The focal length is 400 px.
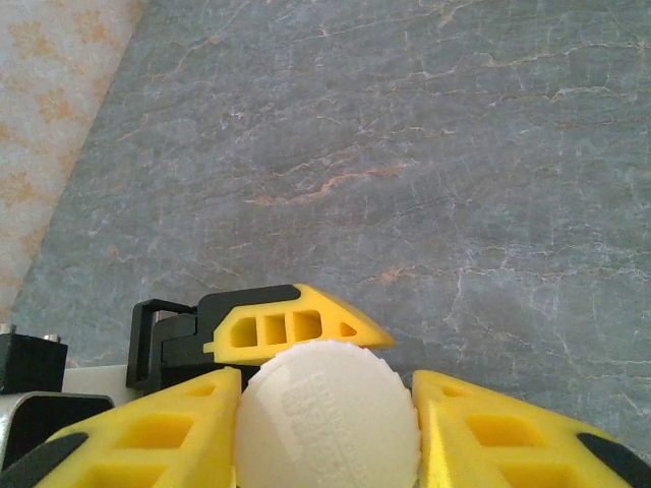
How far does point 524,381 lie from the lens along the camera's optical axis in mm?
287

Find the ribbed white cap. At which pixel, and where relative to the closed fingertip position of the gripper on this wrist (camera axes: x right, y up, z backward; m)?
(331, 407), offset (0.000, 0.001, 0.011)

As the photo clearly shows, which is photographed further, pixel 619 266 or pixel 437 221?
pixel 437 221

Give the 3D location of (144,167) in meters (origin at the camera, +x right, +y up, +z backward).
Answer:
(-0.250, 0.100, -0.537)

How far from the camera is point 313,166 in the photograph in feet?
1.36

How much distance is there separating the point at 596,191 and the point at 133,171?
0.54 m

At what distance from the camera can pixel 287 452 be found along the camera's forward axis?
3.13 inches

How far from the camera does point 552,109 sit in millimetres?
325

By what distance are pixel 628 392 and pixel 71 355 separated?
58.7cm

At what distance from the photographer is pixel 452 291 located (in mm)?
324

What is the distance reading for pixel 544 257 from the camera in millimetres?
301

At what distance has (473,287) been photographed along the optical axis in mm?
318

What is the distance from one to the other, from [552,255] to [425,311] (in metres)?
0.11

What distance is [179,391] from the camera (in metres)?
0.08

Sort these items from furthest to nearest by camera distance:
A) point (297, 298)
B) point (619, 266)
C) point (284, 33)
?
1. point (284, 33)
2. point (619, 266)
3. point (297, 298)

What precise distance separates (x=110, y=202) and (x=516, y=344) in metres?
0.53

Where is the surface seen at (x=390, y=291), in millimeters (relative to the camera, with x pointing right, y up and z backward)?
(53, -44, -347)

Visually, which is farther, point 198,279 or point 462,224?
point 198,279
